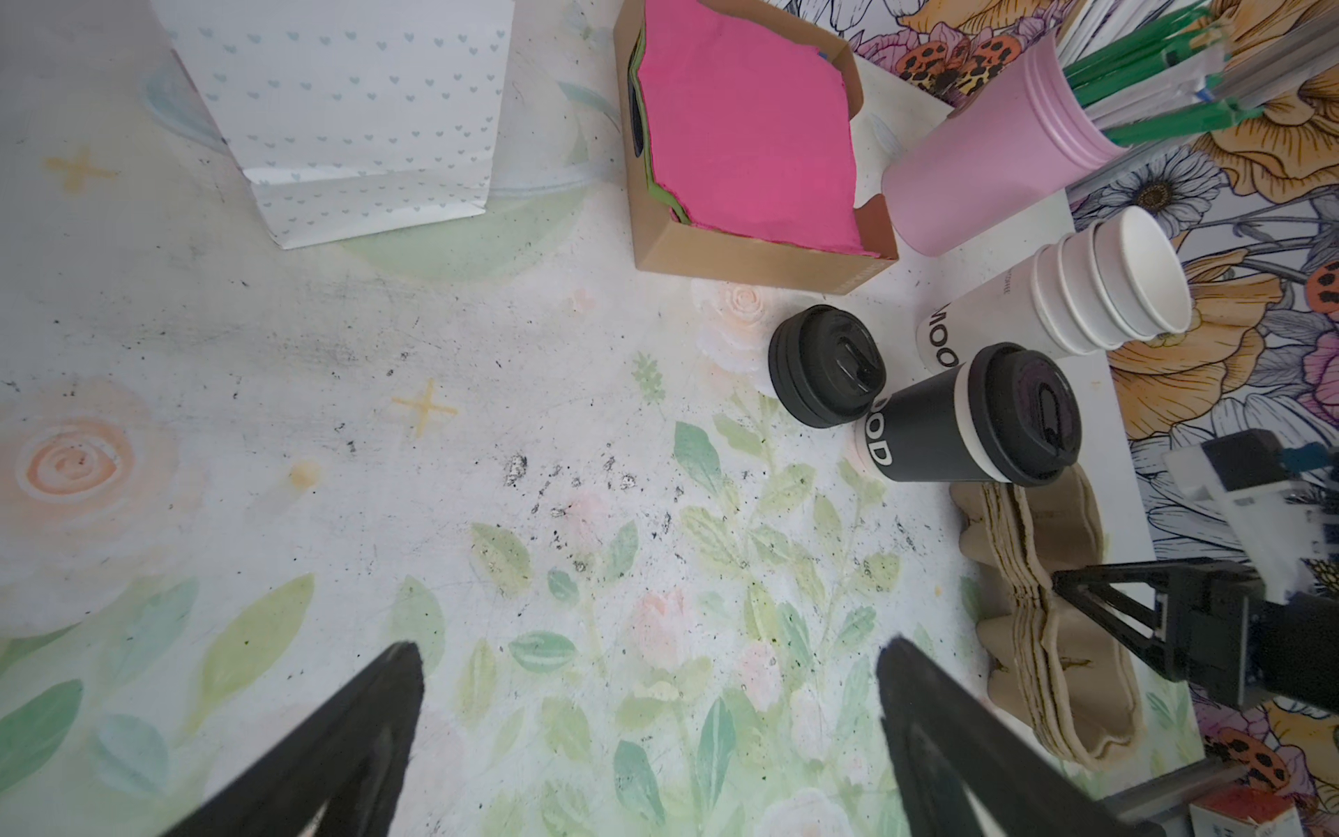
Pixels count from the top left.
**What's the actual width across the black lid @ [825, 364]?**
The black lid @ [825, 364] measures 9 centimetres across.

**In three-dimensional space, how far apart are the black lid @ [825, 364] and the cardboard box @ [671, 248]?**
The actual distance between the black lid @ [825, 364] and the cardboard box @ [671, 248] is close to 14 centimetres.

